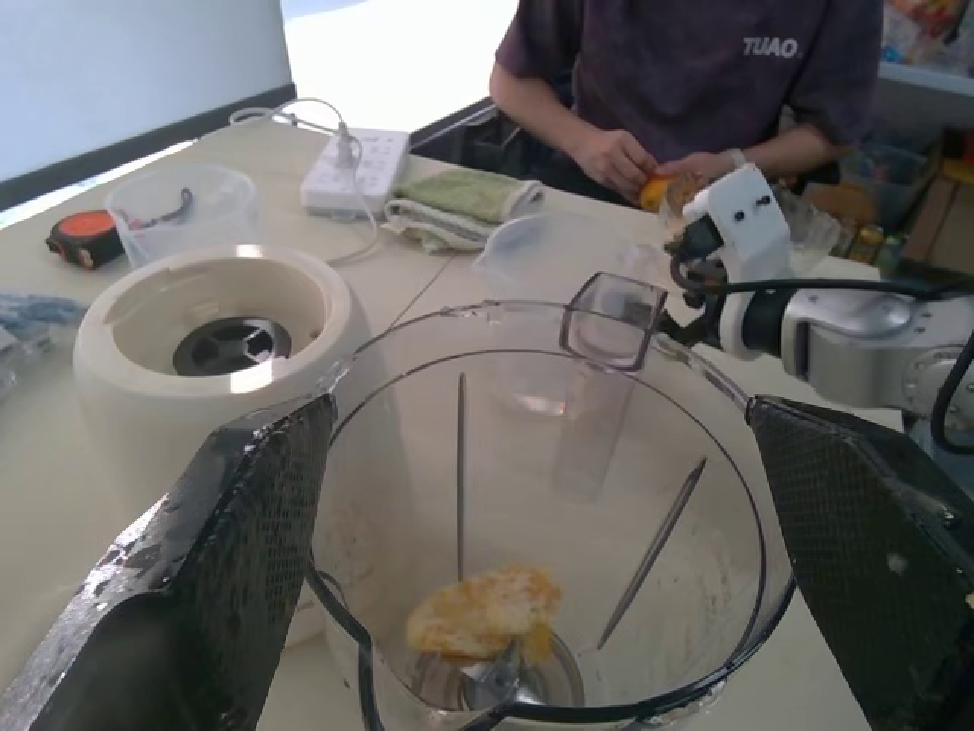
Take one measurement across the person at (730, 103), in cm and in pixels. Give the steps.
Physical size ~ 58.2 cm
Endpoints: (495, 103), (871, 103)
Size in the image = 871 - 495 = 376 px
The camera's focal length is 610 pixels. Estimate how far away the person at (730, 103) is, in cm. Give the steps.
Distance = focal length * physical size / size in the image = 610 * 58.2 / 376 = 94.4 cm
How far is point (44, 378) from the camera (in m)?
0.41
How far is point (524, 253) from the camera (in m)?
0.59
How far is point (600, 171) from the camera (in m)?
0.91
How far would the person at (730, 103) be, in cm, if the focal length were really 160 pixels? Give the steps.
Distance = focal length * physical size / size in the image = 160 * 58.2 / 376 = 24.8 cm
